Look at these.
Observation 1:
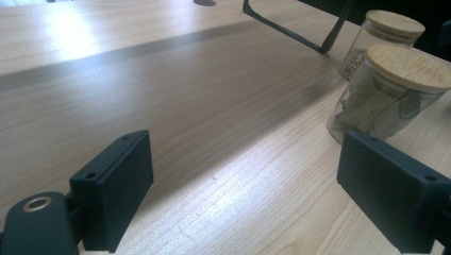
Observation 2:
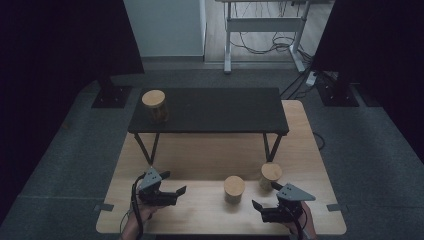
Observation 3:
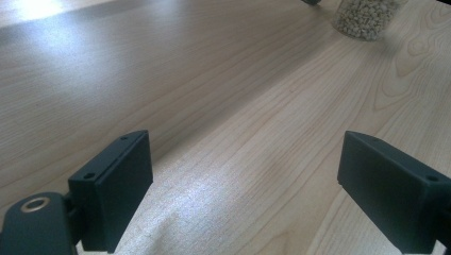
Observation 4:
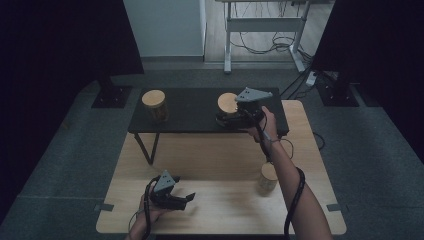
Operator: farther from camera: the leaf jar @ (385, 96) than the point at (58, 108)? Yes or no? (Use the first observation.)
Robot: No
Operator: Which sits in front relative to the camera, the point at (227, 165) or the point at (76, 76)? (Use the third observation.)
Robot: The point at (227, 165)
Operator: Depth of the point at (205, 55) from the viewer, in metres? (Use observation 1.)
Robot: 0.324 m
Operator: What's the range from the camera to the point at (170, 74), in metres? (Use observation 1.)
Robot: 0.280 m
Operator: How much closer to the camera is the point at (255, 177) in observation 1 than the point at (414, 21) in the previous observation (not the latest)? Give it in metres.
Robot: 0.132 m
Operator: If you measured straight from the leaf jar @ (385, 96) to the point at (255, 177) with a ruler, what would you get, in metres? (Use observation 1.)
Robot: 0.124 m
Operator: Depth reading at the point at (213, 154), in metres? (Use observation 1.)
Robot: 0.204 m
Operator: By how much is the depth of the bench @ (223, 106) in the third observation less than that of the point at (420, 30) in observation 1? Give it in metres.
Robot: 0.085 m
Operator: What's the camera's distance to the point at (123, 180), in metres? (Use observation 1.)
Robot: 0.074 m
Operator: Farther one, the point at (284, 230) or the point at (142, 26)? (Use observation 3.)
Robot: The point at (142, 26)
